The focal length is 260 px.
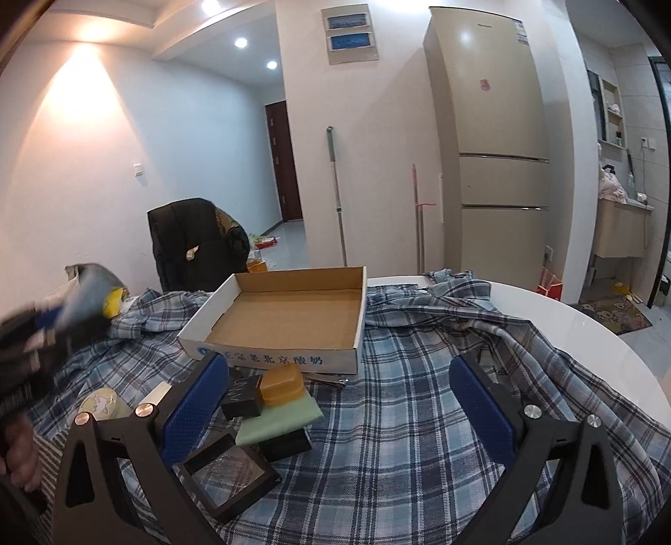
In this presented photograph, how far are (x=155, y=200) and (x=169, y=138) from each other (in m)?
0.642

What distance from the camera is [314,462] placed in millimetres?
178

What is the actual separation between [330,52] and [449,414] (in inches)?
74.75

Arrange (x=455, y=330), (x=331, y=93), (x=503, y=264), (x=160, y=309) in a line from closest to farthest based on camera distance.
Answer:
(x=455, y=330) < (x=160, y=309) < (x=503, y=264) < (x=331, y=93)

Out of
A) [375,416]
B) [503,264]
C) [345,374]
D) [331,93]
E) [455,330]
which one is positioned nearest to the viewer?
[375,416]

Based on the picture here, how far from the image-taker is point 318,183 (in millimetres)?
1650

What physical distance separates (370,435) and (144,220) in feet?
7.281

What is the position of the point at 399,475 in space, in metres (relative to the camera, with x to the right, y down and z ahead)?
(0.050, 0.158, 0.155)

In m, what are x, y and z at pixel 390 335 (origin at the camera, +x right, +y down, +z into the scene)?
(0.070, 0.081, 0.324)

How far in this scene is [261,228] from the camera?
3.815 m

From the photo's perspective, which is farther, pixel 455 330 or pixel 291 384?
pixel 455 330

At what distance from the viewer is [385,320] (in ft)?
1.126

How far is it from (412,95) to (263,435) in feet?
5.789

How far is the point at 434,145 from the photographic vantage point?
1421 mm

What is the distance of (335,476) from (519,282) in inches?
57.28

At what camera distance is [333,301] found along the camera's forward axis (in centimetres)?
40.9

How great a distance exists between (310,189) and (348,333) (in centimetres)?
149.3

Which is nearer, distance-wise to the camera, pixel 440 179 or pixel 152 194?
pixel 440 179

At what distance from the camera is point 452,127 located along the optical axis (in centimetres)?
102.3

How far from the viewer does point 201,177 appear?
239.9 centimetres

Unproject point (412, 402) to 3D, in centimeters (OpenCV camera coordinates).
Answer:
(7.4, 12.5, 22.2)

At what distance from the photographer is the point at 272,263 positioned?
2.770 metres

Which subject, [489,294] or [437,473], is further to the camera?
[489,294]
